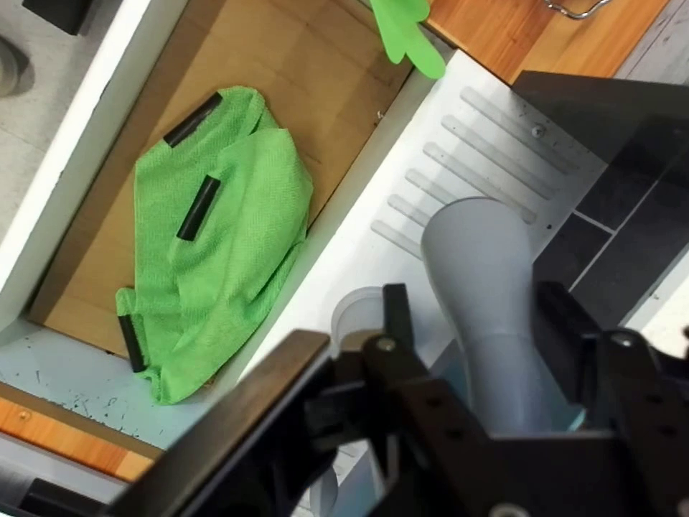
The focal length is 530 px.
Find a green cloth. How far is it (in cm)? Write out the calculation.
Location: (225, 237)
Endpoints: (192, 393), (237, 86)
Span in the image = √((237 − 192)² + (393 − 86)²) = 310 px
Actual span ≈ 22.8 cm
Distance = focal length × actual span ÷ span in the image = 530 × 22.8 ÷ 310 = 39.0 cm
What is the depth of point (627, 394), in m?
0.095
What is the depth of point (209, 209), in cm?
36.8
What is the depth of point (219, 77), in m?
0.360
